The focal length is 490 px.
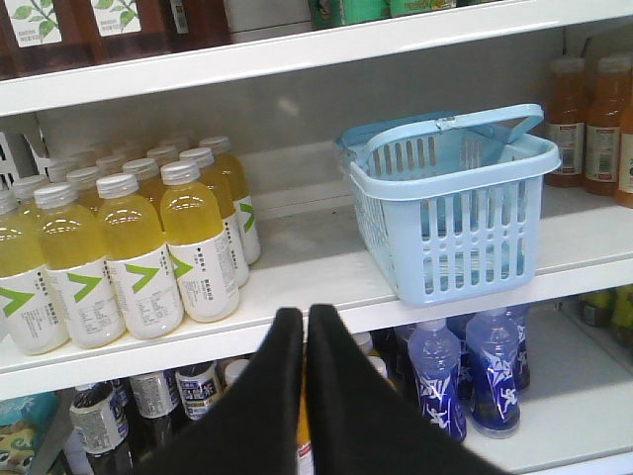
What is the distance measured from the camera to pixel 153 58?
1.471 ft

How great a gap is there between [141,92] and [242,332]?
0.905 feet

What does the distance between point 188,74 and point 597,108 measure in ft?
1.936

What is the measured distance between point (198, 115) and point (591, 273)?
0.607m

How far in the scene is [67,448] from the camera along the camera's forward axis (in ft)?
3.211

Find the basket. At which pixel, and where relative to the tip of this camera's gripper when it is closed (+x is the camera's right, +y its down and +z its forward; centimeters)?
(450, 212), offset (14.2, -3.5, 35.8)

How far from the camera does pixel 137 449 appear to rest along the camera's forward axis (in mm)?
734

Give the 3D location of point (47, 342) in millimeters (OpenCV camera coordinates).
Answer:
(-290, 141, 556)

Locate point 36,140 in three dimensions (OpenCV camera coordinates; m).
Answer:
(-0.423, -0.122, 0.773)

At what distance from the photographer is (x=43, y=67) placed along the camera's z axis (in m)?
0.477

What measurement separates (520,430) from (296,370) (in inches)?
30.32

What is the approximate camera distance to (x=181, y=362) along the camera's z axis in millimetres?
551

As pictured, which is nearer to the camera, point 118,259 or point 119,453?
point 118,259

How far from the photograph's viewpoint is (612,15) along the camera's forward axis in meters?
0.463

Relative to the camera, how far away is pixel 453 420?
700 mm

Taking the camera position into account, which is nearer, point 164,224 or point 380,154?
point 164,224

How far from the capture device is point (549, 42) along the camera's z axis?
32.27 inches

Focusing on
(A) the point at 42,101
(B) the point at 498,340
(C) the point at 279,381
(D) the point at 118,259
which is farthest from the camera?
(B) the point at 498,340
